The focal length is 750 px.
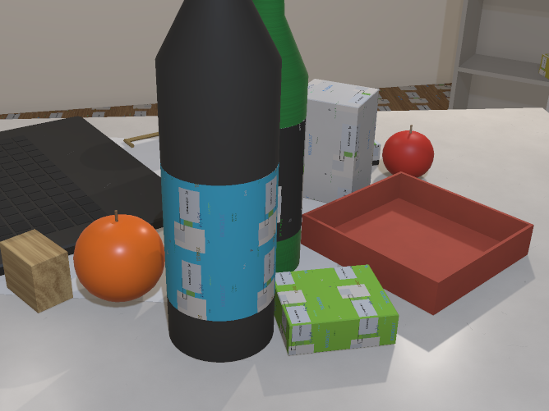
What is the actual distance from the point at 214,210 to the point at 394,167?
0.399m

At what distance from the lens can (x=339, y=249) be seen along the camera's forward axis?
0.714 m

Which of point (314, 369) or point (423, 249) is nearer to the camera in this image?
point (314, 369)

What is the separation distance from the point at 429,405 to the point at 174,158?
25.9 centimetres

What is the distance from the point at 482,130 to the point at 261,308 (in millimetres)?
583

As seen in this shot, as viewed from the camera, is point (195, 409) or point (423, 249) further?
point (423, 249)

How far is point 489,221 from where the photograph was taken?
0.764 meters

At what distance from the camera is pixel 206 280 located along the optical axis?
0.551 meters

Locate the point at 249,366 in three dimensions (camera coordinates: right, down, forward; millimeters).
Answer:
(-20, 126, 584)

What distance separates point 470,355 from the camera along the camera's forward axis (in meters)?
0.604

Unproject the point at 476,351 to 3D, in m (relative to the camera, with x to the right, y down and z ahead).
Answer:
(0.163, 0.118, 0.608)

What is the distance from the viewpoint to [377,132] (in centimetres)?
102.9

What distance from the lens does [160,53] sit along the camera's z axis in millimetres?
503

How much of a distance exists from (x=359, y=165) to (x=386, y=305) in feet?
0.807

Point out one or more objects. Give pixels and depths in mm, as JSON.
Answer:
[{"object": "block", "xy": [36, 270], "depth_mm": 619}, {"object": "laptop", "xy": [28, 179], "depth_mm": 843}, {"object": "box", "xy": [333, 310], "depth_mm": 601}, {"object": "hex key", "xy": [139, 138], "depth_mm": 982}]

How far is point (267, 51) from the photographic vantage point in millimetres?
497

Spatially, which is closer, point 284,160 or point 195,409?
point 195,409

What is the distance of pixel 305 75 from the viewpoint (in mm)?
629
